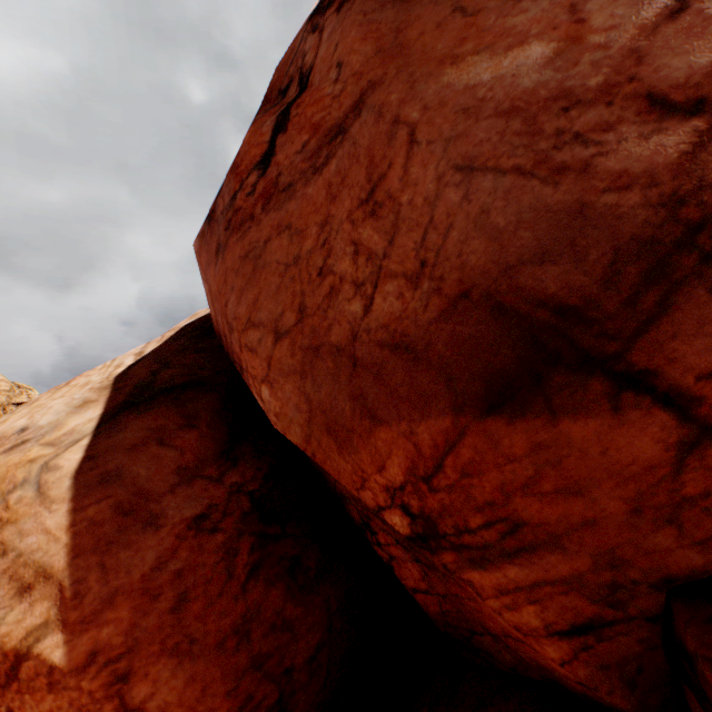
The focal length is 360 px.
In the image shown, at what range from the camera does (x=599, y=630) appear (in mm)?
4156

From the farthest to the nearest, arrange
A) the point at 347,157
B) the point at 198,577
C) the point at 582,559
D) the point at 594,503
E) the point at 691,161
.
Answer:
the point at 198,577
the point at 347,157
the point at 582,559
the point at 594,503
the point at 691,161

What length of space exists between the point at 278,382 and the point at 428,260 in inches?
123

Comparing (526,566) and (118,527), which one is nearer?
(526,566)

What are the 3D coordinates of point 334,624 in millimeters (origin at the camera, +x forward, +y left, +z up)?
(7270, 443, -5486)

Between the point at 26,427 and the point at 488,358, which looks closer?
the point at 488,358

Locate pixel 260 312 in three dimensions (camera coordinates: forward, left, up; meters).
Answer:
(5.93, 1.59, 0.73)

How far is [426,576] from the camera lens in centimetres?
648

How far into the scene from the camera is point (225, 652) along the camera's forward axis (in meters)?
5.77

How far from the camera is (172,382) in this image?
24.7ft

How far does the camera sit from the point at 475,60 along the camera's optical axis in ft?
13.3

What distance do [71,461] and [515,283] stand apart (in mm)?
7548

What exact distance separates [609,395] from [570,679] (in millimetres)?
3967

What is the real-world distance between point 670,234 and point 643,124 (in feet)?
3.40

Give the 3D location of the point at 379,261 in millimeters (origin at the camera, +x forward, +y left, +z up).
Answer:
(4625, -311, 1221)

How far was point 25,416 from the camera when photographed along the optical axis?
7.26m

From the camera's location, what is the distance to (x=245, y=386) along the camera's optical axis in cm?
821

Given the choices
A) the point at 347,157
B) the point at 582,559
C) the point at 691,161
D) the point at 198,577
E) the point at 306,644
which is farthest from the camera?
the point at 306,644

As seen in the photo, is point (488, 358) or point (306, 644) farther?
point (306, 644)

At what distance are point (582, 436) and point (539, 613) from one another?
2406 mm

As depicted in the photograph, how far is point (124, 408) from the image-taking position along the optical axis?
706 cm

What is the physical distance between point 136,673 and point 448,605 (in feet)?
16.9

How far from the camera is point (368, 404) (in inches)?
187
